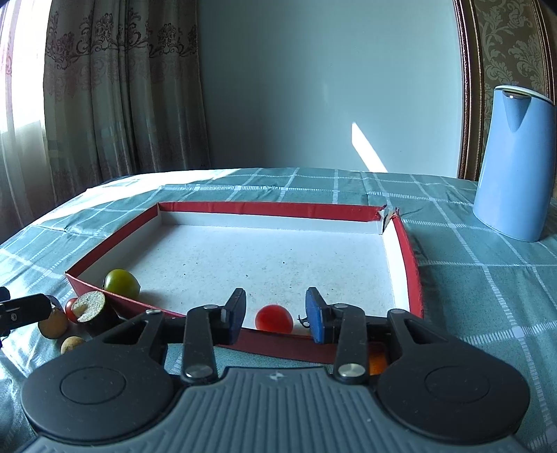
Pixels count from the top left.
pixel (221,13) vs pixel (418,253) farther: pixel (221,13)
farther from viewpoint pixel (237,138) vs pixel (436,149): pixel (237,138)
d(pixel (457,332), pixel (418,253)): 0.114 m
